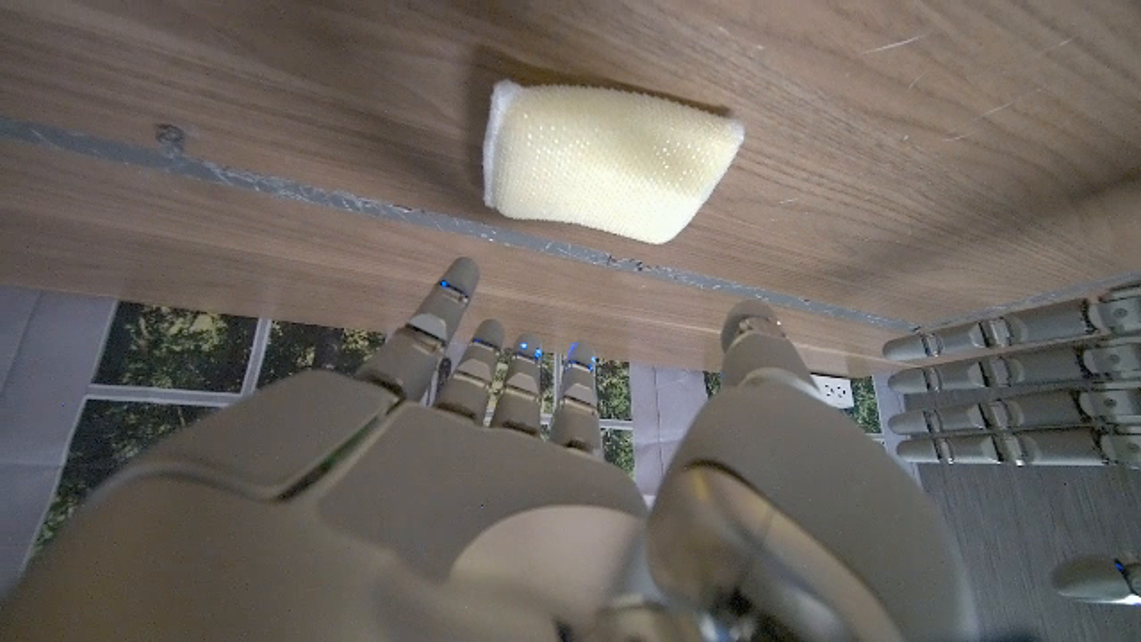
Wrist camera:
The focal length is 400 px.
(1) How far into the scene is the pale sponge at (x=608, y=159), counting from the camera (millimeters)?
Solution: 171 millimeters.
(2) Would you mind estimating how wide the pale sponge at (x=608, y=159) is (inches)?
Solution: 2.5 inches.
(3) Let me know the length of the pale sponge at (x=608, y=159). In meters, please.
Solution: 0.105 meters.
